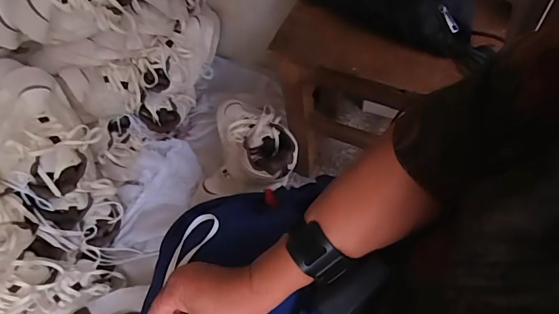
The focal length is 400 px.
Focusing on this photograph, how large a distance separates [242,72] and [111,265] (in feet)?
1.90

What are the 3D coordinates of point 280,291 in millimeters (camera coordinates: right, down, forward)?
(2, 120, 354)

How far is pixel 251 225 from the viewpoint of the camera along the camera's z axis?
47.8cm

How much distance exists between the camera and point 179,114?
991 mm

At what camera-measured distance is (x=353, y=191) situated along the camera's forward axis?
13.46 inches

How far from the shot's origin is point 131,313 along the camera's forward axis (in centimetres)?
80.9

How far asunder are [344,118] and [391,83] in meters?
0.46

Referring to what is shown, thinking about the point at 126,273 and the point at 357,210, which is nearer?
the point at 357,210

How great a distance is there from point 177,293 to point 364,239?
0.560 ft

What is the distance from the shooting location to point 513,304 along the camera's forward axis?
19.9 centimetres

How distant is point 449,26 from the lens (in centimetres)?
53.9

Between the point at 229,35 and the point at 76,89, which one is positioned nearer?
the point at 76,89

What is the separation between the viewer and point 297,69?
0.63 meters

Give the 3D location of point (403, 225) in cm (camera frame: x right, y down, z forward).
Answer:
(10.7, 5.9, 33.3)

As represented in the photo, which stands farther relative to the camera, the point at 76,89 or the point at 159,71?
the point at 159,71

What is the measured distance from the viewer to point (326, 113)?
100.8 centimetres

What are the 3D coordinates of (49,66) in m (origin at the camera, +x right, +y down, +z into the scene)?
(-0.429, -0.170, 0.776)

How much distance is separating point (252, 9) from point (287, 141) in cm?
42.0

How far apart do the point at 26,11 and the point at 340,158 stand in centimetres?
67.9

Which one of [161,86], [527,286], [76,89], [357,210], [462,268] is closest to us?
[527,286]

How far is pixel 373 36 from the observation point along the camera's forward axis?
587mm

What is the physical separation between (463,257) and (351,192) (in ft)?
0.42

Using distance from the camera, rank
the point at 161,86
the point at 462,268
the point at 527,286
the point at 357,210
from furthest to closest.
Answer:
the point at 161,86
the point at 357,210
the point at 462,268
the point at 527,286
